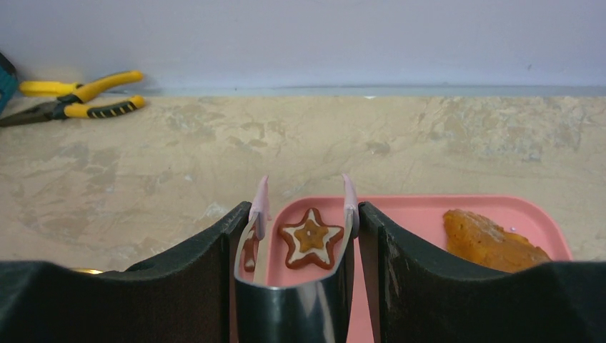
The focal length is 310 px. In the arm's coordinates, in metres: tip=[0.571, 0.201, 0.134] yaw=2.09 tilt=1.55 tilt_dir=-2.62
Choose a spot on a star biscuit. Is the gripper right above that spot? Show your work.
Star biscuit: at (310, 238)
Spot straight below the gripper: (319, 280)
Gap right in the image ~ -0.005 m
Gap up in the image ~ 0.027 m
Image right, in the arm's axes = (cos(yaw), sin(yaw)) = (cos(2.09), sin(2.09)) = (-0.496, 0.868)
Image up, in the arm's axes = (-sin(yaw), cos(yaw)) = (-0.868, -0.496)
Move = gap right * image right + gap up * image up = -0.005 * (-0.496, 0.868) + 0.027 * (-0.868, -0.496) = (-0.021, -0.018) m
Target = tip + move = (0.571, 0.201) + (-0.021, -0.018) = (0.550, 0.183) m
Length of the move = sqrt((-0.021)**2 + (-0.018)**2) = 0.028 m
Lined up (within 0.02 m)? 0.028 >= 0.02, so no
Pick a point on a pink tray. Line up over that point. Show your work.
Pink tray: at (414, 214)
Spot straight below the gripper: (319, 280)
Gap right in the image ~ 0.080 m
Gap up in the image ~ 0.051 m
Image right, in the arm's axes = (cos(yaw), sin(yaw)) = (cos(2.09), sin(2.09)) = (-0.496, 0.868)
Image up, in the arm's axes = (-sin(yaw), cos(yaw)) = (-0.868, -0.496)
Move = gap right * image right + gap up * image up = 0.080 * (-0.496, 0.868) + 0.051 * (-0.868, -0.496) = (-0.084, 0.044) m
Target = tip + move = (0.571, 0.201) + (-0.084, 0.044) = (0.487, 0.245) m
Length of the move = sqrt((-0.084)**2 + 0.044**2) = 0.095 m
Lined up to begin with (within 0.02 m)? 0.095 >= 0.02, so no
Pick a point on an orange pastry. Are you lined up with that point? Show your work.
Orange pastry: at (489, 239)
Spot straight below the gripper: (319, 280)
Gap right in the image ~ 0.124 m
Gap up in the image ~ 0.020 m
Image right, in the arm's axes = (cos(yaw), sin(yaw)) = (cos(2.09), sin(2.09)) = (-0.496, 0.868)
Image up, in the arm's axes = (-sin(yaw), cos(yaw)) = (-0.868, -0.496)
Move = gap right * image right + gap up * image up = 0.124 * (-0.496, 0.868) + 0.020 * (-0.868, -0.496) = (-0.079, 0.098) m
Target = tip + move = (0.571, 0.201) + (-0.079, 0.098) = (0.492, 0.299) m
Length of the move = sqrt((-0.079)**2 + 0.098**2) = 0.126 m
Lined up (within 0.02 m)? 0.126 >= 0.02, so no
